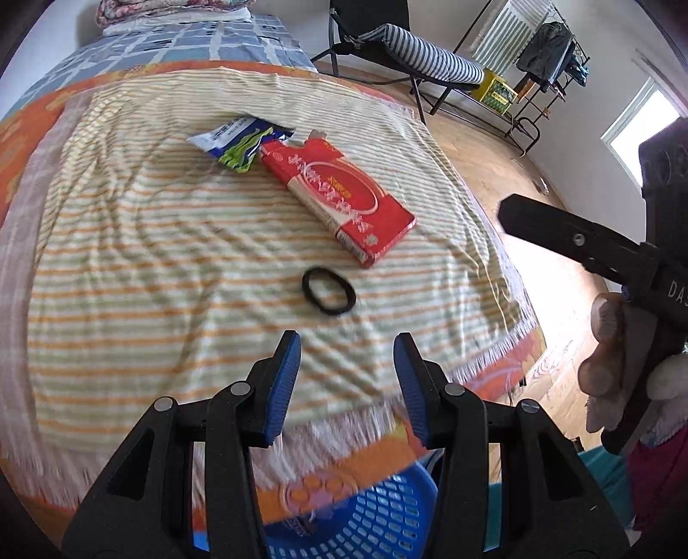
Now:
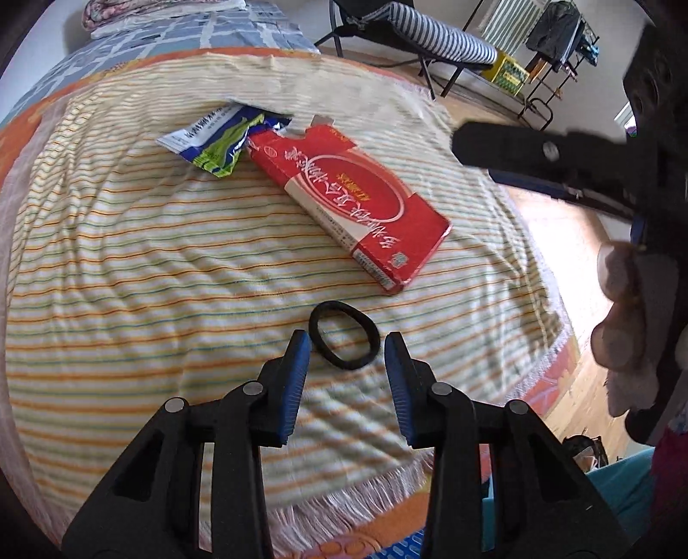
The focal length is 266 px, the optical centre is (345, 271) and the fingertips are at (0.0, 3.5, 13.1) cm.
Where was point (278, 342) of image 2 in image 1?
[278, 293]
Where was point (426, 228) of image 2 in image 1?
[395, 220]
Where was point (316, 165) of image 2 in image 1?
[312, 169]
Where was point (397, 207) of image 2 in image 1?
[373, 203]
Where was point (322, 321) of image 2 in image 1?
[312, 281]
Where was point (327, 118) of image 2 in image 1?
[321, 133]
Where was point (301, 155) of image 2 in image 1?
[301, 161]
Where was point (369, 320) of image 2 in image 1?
[348, 283]
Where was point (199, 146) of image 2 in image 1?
[222, 148]
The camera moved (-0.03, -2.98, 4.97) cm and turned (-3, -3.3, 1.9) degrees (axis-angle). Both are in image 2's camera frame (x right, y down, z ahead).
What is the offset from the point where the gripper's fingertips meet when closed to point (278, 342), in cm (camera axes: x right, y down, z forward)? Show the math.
In image 1: (278, 293)
Lens distortion: small
Without the rotation = (278, 293) rotated by (3, 3.3, -1.9) degrees = (295, 281)
Shift in y = 281 - 342 = -61 px
Pixels from centre = 281 - 271 = 10 px
Depth = (focal length * move down - pixels from centre * move ahead) / shift = (266 * (-2.98) - 10 * 4.97) / (-61) = (-792.68 - 49.7) / (-61) = -842.38 / (-61) = 13.8 cm
Right of the camera: about -3.6 cm
Down from the camera: about 3.9 cm
From the fingertips = (right, down, depth) - fingertips = (-3.6, 3.9, 13.8) - (0.0, 3.5, 13.1) = (-3.6, 0.4, 0.7) cm
If I closed now, would that point be between the fingertips? maybe
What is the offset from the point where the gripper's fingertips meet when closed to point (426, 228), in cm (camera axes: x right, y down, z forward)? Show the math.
In image 1: (395, 220)
Lens distortion: small
Without the rotation = (395, 220) rotated by (3, 3.3, -1.9) degrees = (410, 203)
Shift in y = 203 - 228 = -25 px
Pixels from centre = 203 - 271 = -68 px
Depth = (focal length * move down - pixels from centre * move ahead) / shift = (266 * (-2.98) - (-68) * 4.97) / (-25) = (-792.68 - (-337.96)) / (-25) = -454.72 / (-25) = 18.2 cm
Right of the camera: about 5.8 cm
Down from the camera: about -3.1 cm
From the fingertips = (right, down, depth) - fingertips = (5.8, -3.1, 18.2) - (0.0, 3.5, 13.1) = (5.8, -6.6, 5.1) cm
If I closed now, would that point be between the fingertips? no
